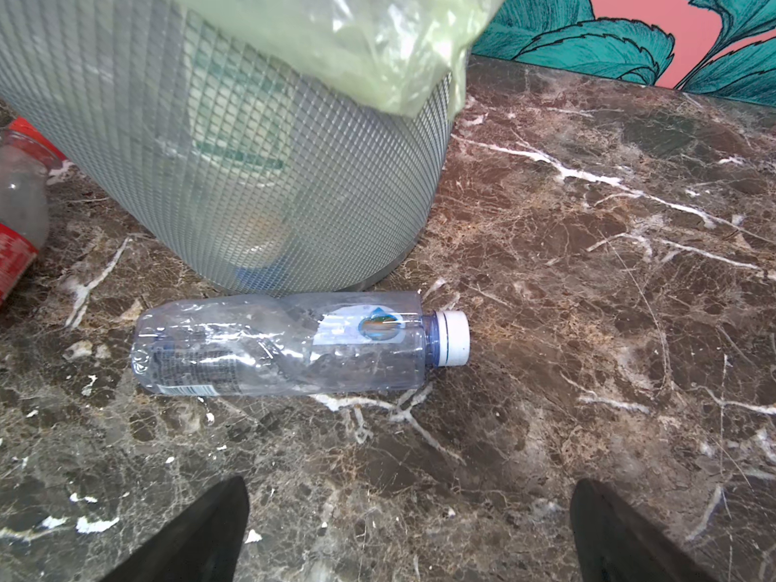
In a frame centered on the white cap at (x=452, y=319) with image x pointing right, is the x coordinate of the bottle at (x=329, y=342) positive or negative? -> negative
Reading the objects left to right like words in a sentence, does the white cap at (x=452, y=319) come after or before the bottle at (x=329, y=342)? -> after
